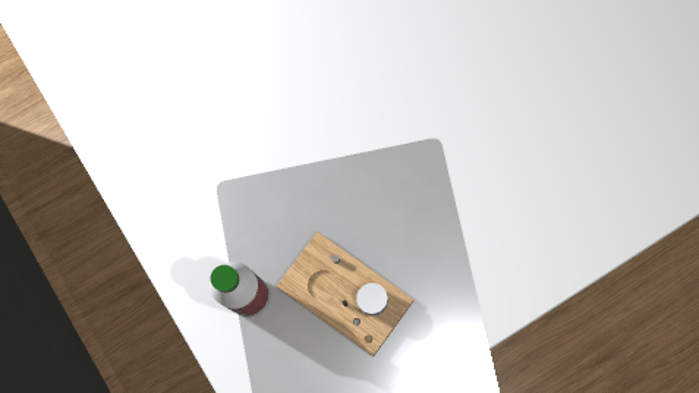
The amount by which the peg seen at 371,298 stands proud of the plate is 29 mm.
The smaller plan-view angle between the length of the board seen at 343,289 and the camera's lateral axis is 37 degrees.
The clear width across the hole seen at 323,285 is 39 mm.
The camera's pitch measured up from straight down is 16 degrees.
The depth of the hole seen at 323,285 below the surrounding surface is 5 mm.
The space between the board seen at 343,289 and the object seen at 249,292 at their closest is 11 mm.
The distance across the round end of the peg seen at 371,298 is 38 mm.
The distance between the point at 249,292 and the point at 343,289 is 138 mm.
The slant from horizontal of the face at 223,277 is 0 degrees.
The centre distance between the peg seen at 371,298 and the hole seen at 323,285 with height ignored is 68 mm.
